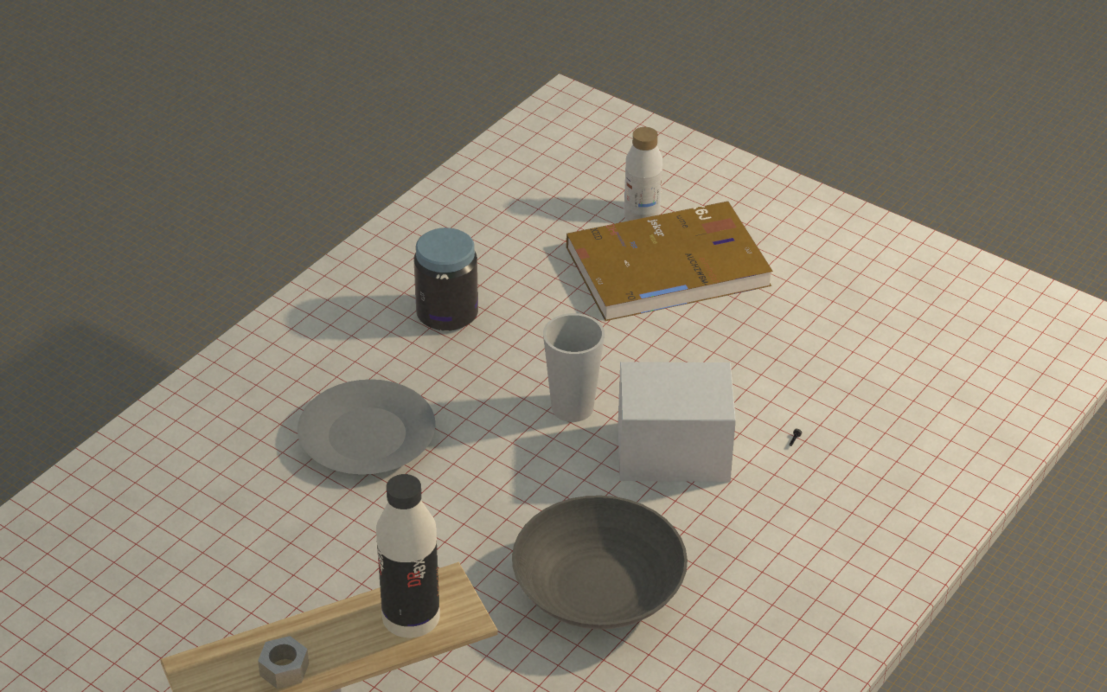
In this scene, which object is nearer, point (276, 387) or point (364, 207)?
point (276, 387)

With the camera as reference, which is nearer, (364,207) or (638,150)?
(638,150)

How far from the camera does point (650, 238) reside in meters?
2.52

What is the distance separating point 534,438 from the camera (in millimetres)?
2296

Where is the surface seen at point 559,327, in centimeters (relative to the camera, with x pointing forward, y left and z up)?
(228.8, -0.6, 2.0)

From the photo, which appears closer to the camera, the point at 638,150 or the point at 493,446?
the point at 493,446

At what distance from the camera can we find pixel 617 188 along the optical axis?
263.3 centimetres

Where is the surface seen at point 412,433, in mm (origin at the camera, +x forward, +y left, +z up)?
(2289, 152, -95)

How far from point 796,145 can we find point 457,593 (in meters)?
2.03

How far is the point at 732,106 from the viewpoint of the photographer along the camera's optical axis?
12.800 ft

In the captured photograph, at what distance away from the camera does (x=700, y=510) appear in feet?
7.27

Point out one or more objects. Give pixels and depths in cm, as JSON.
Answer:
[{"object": "bottle", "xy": [643, 176], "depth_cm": 252.9}, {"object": "bowl", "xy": [599, 561], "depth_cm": 215.6}]

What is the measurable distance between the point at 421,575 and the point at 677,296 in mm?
702

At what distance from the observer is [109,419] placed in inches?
128.54

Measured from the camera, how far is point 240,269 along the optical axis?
3540 mm

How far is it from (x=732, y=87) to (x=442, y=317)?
65.70 inches

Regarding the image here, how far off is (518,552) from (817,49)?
84.40 inches

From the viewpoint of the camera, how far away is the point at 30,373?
334.4cm
